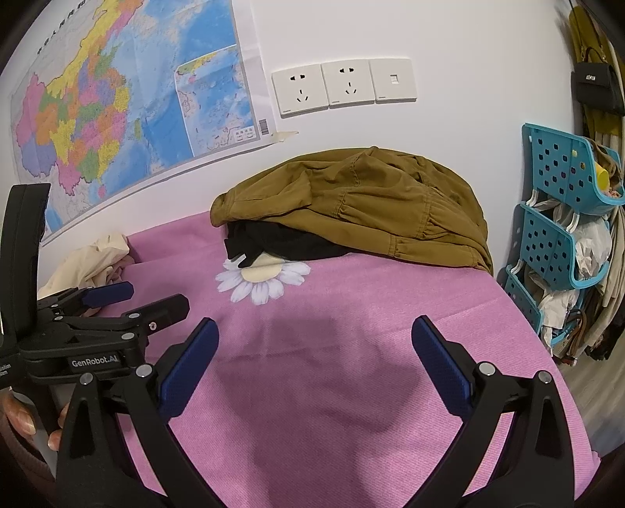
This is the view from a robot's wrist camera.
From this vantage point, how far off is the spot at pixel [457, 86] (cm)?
32.6 cm
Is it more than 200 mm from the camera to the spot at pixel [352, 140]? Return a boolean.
true
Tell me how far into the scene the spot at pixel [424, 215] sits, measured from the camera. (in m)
0.220 m
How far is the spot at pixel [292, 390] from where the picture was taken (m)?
0.161 m
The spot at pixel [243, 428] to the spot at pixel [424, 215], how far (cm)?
24.3 cm
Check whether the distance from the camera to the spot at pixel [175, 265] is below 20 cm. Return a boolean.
false
